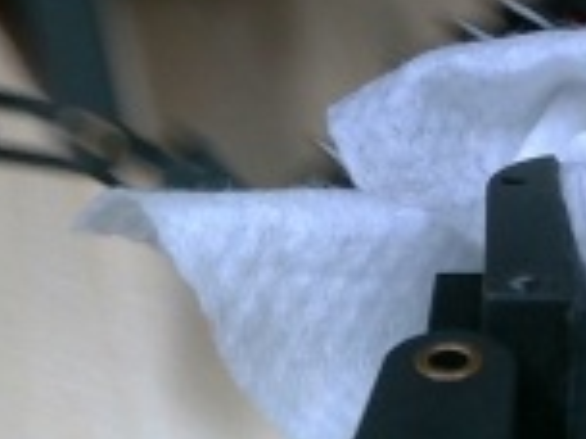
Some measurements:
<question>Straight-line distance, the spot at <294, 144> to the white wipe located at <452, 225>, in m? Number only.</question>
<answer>0.098</answer>
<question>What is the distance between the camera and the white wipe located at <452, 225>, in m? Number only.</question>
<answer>0.092</answer>
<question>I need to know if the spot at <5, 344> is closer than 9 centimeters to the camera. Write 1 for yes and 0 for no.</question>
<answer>0</answer>
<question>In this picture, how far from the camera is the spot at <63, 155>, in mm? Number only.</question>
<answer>130</answer>
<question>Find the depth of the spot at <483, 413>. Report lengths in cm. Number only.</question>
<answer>6.1</answer>
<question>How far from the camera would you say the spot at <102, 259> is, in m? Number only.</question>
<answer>0.183</answer>
